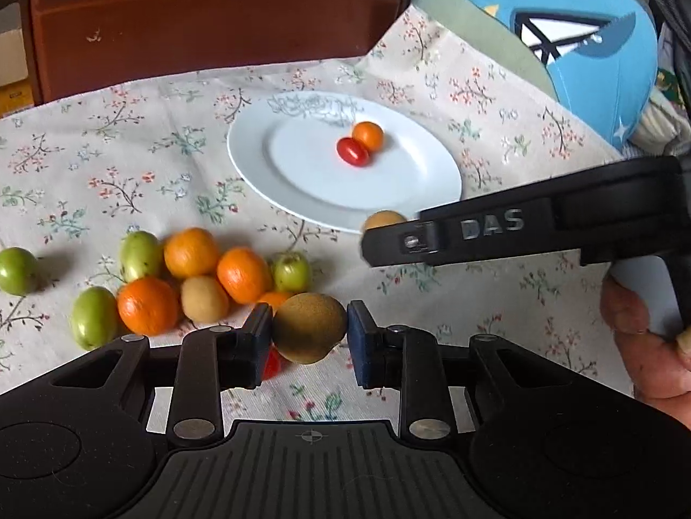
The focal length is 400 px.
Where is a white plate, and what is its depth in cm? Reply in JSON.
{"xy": [283, 140], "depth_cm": 34.9}
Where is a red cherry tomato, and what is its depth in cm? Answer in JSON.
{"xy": [352, 152], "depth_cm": 32.9}
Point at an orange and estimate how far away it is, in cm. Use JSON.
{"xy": [149, 308], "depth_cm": 18.8}
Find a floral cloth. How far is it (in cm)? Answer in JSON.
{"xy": [59, 179], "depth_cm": 27.5}
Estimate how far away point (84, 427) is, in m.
0.054
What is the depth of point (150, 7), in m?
0.328
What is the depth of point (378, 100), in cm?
45.1
